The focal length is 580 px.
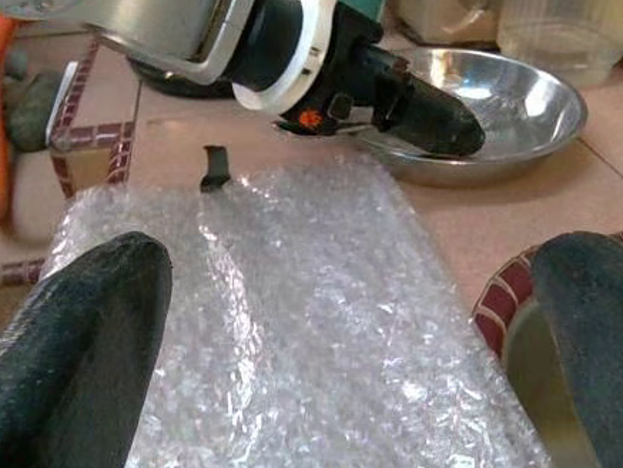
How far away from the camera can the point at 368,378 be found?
0.205 metres

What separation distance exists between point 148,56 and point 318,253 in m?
0.112

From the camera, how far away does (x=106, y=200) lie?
307 millimetres

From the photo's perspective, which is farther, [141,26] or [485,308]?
[485,308]

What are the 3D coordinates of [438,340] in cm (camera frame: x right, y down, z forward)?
(4.8, 4.0, 21.5)

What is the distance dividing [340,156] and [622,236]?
16.3 cm

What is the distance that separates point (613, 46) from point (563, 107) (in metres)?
0.094

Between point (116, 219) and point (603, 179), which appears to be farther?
point (603, 179)

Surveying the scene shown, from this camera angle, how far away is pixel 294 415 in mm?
194

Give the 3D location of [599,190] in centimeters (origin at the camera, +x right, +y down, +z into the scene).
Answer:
(16.4, -2.5, 32.2)

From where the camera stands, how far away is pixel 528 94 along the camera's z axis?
0.380 meters

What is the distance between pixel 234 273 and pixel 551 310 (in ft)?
0.594

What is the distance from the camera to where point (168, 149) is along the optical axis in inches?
15.04

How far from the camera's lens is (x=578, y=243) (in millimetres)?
88

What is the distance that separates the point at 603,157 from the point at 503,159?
80mm

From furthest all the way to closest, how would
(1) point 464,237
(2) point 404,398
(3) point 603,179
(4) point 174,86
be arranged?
1. (4) point 174,86
2. (3) point 603,179
3. (1) point 464,237
4. (2) point 404,398

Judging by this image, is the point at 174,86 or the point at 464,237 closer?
the point at 464,237

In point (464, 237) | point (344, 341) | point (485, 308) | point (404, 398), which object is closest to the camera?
point (404, 398)

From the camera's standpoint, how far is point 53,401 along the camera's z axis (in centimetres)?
6.0

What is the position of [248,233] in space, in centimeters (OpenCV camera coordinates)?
(-3.0, 0.0, 28.0)

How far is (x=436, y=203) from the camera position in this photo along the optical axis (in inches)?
12.52

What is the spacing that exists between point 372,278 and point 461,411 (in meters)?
0.075

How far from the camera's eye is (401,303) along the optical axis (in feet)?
0.772
